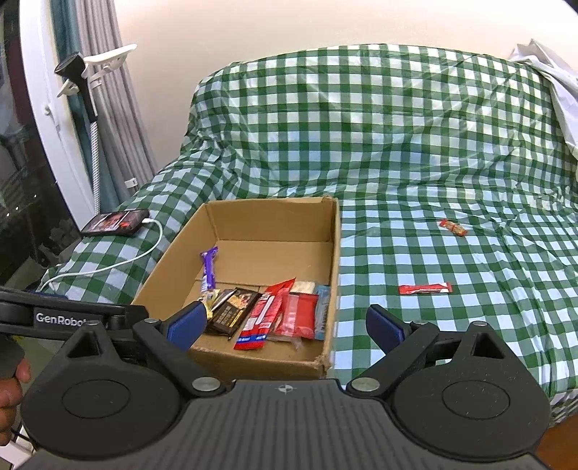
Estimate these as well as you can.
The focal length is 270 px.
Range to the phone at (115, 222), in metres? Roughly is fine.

It's 0.45 m away.

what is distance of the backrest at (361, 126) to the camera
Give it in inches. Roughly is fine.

26 in, roughly.

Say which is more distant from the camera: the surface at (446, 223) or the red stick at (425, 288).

the surface at (446, 223)

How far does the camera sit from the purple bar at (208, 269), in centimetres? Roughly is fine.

About 47 cm from the camera.

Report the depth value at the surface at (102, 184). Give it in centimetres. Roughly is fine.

Roughly 79 cm.

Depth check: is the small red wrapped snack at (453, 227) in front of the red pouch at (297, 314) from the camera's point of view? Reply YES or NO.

NO.

